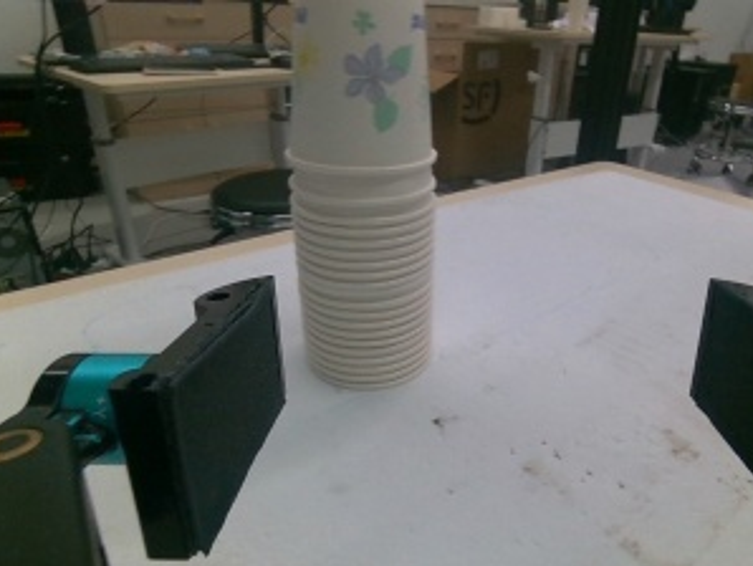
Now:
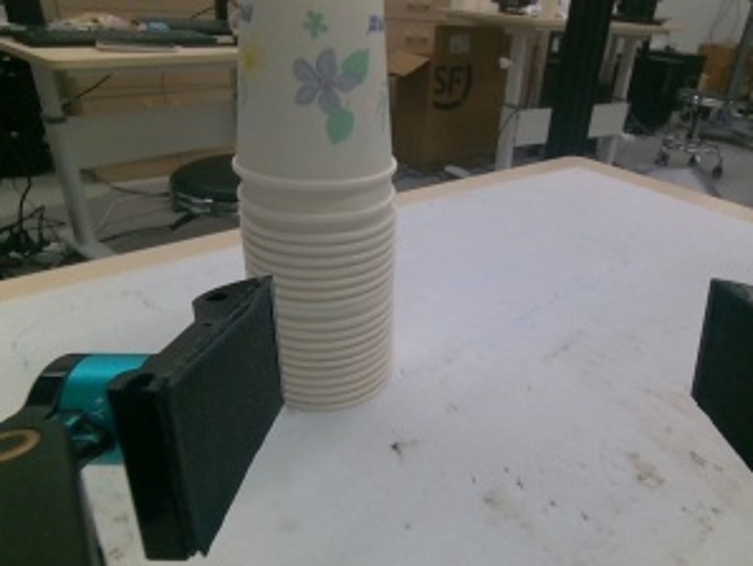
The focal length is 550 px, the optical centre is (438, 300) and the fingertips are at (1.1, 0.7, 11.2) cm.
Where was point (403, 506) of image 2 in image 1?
[445, 474]
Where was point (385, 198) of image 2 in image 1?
[425, 186]
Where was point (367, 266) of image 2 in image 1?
[410, 249]
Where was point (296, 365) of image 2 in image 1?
[342, 344]
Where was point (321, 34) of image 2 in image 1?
[368, 32]
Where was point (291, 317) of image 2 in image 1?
[336, 297]
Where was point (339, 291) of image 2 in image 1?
[383, 273]
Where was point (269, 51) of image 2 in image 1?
[321, 48]
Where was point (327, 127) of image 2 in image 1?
[373, 117]
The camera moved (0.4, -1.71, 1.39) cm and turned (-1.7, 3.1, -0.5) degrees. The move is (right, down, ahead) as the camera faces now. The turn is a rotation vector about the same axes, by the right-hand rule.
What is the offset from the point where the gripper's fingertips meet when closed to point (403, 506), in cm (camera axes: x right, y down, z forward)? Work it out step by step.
Same point in image 1: (445, 474)
Lens distortion: small
Without the rotation = (445, 474) rotated by (1.7, -3.1, 0.5) degrees = (414, 456)
Parallax in y = 456 - 506 = -50 px
Pixels from centre = 456 - 300 = 156 px
Depth = (focal length × move down - pixels from centre × move ahead) / parallax = (550 × (-1.71) - 156 × 1.39) / (-50) = (-940.5 - 216.84) / (-50) = -1157.34 / (-50) = 23.1 cm
Right of the camera = (x - centre x) × depth / focal length = (403 - 438) × 23.1 / 550 = -1.5 cm
Down from the camera = (y - centre y) × depth / focal length = (506 - 300) × 23.1 / 550 = 8.7 cm
Offset = (right, down, depth) - fingertips = (-1.5, 8.7, 23.1) - (1.1, 0.7, 11.2) = (-2.6, 8.0, 11.9) cm
Is that point where the fingertips would close? no
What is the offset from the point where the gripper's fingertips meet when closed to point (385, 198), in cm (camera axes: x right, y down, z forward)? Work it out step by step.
Same point in image 1: (425, 186)
Lens distortion: small
Without the rotation = (425, 186) rotated by (1.7, -3.1, 0.5) degrees = (396, 168)
Parallax in y = 168 - 198 = -30 px
Pixels from centre = 168 - 300 = -132 px
Depth = (focal length × move down - pixels from centre × move ahead) / parallax = (550 × (-1.71) - (-132) × 1.39) / (-30) = (-940.5 - (-183.48)) / (-30) = -757.02 / (-30) = 25.2 cm
Right of the camera = (x - centre x) × depth / focal length = (385 - 438) × 25.2 / 550 = -2.4 cm
Down from the camera = (y - centre y) × depth / focal length = (198 - 300) × 25.2 / 550 = -4.7 cm
Offset = (right, down, depth) - fingertips = (-2.4, -4.7, 25.2) - (1.1, 0.7, 11.2) = (-3.5, -5.4, 14.0) cm
Is that point where the fingertips would close? no
